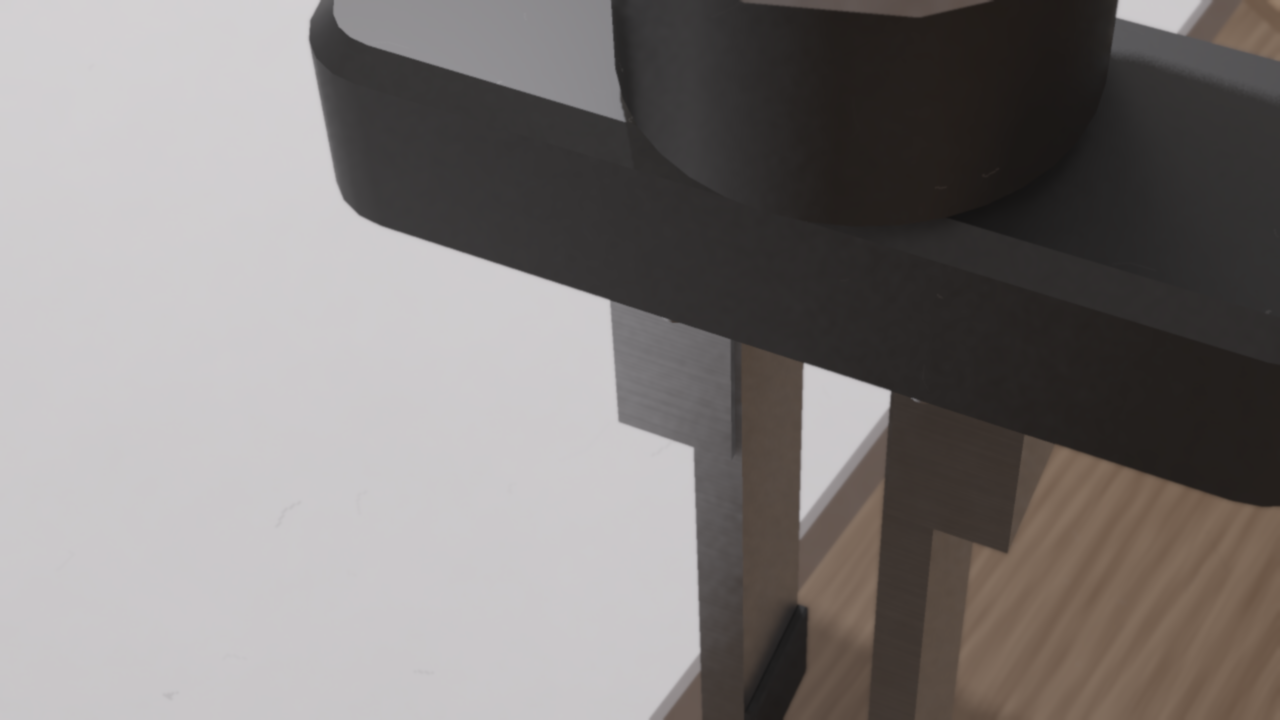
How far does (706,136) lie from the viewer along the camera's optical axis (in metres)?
0.265

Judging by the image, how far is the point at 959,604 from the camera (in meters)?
0.376

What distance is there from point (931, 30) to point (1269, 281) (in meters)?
0.050

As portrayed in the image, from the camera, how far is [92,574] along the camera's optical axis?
1.760 ft

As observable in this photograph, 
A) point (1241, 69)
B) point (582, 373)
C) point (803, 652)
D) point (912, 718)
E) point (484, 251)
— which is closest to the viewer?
point (1241, 69)

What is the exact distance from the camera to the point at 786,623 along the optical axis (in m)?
0.400

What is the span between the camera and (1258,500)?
0.915ft

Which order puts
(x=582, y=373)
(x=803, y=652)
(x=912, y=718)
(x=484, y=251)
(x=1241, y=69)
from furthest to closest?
(x=582, y=373) > (x=803, y=652) > (x=912, y=718) > (x=484, y=251) > (x=1241, y=69)

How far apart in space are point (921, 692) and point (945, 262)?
11.4cm

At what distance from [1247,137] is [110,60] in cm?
42.9

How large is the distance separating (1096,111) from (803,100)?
0.139ft

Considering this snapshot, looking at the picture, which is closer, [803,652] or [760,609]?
[760,609]

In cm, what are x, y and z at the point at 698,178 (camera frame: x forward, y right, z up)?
(27.2, 0.7, 2.1)

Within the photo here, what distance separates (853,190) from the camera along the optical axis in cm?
26.2

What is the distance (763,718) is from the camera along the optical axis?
1.299 feet

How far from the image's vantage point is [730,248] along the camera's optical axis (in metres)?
0.286

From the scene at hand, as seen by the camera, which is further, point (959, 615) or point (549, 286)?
point (549, 286)

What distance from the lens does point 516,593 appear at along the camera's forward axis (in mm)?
539

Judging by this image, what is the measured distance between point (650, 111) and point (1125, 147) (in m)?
0.055

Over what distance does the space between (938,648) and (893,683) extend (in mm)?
10

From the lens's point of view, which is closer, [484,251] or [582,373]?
[484,251]

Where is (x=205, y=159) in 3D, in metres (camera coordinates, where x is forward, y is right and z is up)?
(0.624, -0.113, 0.052)

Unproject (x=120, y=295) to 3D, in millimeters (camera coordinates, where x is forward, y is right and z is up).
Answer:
(591, -128, 16)
